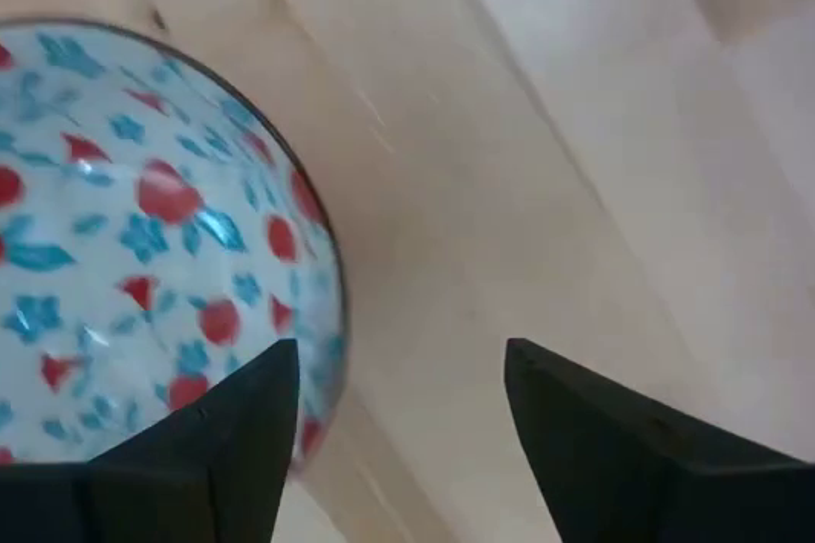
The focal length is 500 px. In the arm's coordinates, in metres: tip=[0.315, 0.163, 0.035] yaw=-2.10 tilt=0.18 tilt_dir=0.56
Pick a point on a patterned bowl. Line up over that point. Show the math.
Patterned bowl: at (100, 243)
Where the gripper would land: (413, 290)
Gap right in the image ≈ -0.088 m
Gap up in the image ≈ 0.017 m
Image right, in the arm's axes = (cos(yaw), sin(yaw)) = (cos(-2.10), sin(-2.10)) = (-0.505, -0.863)
Image up, in the arm's axes = (-sin(yaw), cos(yaw)) = (0.863, -0.505)
Move = gap right * image right + gap up * image up = -0.088 * (-0.505, -0.863) + 0.017 * (0.863, -0.505) = (0.059, 0.067) m
Target = tip + move = (0.315, 0.163) + (0.059, 0.067) = (0.374, 0.230) m
Length of the move = sqrt(0.059^2 + 0.067^2) = 0.089 m
Already lined up (within 0.02 m)? 0.089 >= 0.02, so no
